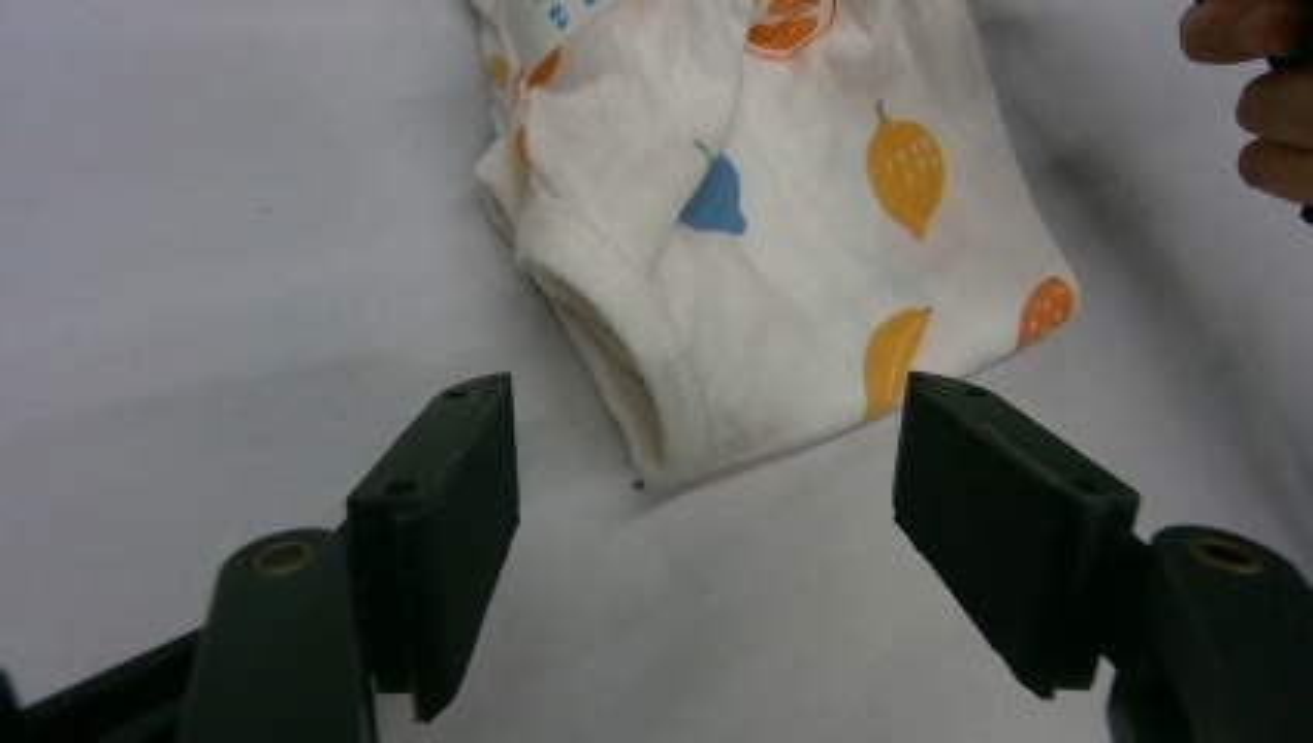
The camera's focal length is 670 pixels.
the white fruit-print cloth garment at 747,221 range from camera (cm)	15.4
